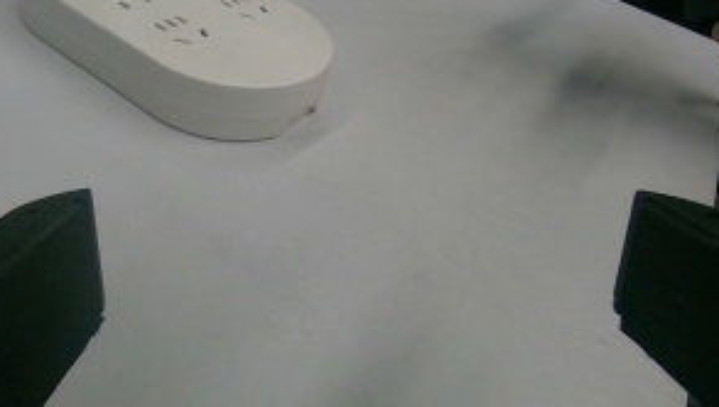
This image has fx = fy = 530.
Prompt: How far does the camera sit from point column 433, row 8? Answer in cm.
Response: 40.5

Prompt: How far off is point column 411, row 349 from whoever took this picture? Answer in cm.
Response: 18.8

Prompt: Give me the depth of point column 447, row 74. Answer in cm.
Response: 33.7

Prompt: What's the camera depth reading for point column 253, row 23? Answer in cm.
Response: 25.4

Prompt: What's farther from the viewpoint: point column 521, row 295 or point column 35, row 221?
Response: point column 521, row 295

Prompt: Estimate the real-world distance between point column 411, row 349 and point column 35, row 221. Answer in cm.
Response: 14.1

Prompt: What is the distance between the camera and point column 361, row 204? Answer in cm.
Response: 23.1

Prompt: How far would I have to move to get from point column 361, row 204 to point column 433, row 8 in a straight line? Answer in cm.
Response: 23.6

